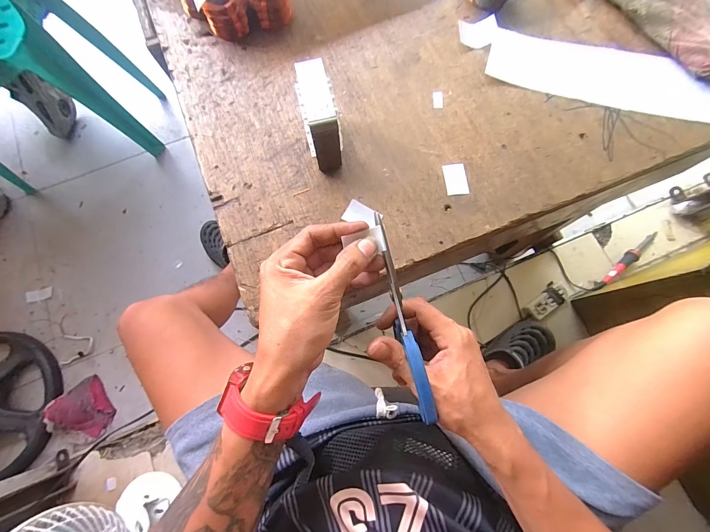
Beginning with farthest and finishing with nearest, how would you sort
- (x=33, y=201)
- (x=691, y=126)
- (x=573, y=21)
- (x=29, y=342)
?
(x=33, y=201), (x=29, y=342), (x=573, y=21), (x=691, y=126)

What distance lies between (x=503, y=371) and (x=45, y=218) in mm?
1384

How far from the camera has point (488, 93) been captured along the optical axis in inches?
14.52

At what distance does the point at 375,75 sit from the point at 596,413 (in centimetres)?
44.1

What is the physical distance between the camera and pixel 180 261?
3.342 feet

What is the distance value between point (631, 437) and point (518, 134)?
0.325m

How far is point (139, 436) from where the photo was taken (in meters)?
0.768

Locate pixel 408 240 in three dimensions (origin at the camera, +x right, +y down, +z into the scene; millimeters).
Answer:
(55, -26, 328)

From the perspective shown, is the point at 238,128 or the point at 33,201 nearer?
the point at 238,128

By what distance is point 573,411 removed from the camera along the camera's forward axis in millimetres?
345

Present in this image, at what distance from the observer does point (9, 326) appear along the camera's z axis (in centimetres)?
98.0

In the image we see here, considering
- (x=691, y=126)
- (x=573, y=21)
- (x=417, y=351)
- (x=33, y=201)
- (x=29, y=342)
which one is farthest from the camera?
(x=33, y=201)

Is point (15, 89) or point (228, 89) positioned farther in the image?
point (15, 89)

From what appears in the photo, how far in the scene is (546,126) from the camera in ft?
1.174

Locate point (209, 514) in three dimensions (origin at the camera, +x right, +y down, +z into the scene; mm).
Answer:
(-107, 182, 235)

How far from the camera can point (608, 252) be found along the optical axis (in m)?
0.822

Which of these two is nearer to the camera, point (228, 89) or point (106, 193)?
point (228, 89)

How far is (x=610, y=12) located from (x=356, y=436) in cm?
59.3

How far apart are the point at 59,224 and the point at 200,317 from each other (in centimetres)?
88.1

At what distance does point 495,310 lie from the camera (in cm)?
78.5

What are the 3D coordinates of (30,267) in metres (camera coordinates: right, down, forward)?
(-1.023, 0.005, 1.008)

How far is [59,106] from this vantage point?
1025 mm

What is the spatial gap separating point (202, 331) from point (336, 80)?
394 mm
